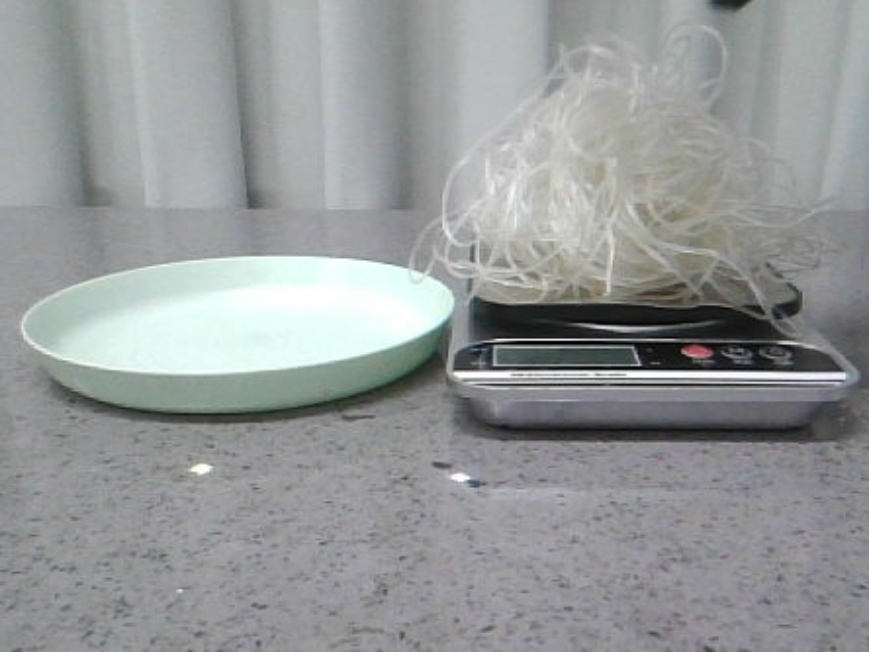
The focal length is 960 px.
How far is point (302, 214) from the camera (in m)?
0.82
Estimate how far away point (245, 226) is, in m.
0.78
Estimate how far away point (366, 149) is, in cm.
75.0
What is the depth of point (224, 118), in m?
0.75
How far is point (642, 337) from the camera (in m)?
0.38
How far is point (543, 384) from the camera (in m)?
0.34
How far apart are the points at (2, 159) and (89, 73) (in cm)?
10.7
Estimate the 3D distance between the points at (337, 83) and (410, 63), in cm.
9.0
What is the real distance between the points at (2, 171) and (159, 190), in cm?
12.2
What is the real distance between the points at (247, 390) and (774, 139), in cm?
60.9
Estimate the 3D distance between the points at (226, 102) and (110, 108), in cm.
12.6
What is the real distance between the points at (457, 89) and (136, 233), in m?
0.31
